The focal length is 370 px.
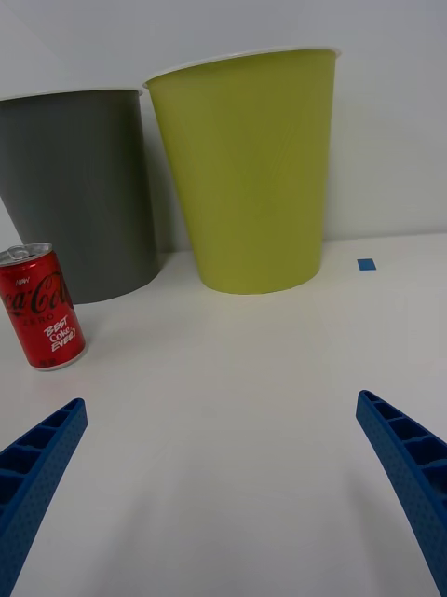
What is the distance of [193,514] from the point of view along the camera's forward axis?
0.620ft

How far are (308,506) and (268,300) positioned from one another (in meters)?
0.237

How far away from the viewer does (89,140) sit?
0.374m

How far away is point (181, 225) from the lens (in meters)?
0.578

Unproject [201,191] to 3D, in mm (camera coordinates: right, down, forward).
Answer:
(-21, -110, 374)

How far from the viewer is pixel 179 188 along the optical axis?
40.2 cm

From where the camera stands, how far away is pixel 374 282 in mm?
404

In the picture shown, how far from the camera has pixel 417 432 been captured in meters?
0.121

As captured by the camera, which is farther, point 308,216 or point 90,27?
point 90,27

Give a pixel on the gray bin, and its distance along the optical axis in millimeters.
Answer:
(84, 187), 392 millimeters

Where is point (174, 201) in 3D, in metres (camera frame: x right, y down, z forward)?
(-0.073, -0.151, 0.560)

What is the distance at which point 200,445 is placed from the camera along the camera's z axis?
23.0 cm

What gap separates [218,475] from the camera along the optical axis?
0.209 metres

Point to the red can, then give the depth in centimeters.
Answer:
[42, 308], 30.1 centimeters

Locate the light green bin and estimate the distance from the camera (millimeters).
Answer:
[252,169], 347 millimeters

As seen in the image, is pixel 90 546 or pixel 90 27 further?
pixel 90 27

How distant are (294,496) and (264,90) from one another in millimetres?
307

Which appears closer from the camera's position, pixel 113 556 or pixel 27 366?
pixel 113 556

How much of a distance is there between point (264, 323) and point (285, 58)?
230mm

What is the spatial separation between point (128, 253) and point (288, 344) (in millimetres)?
238
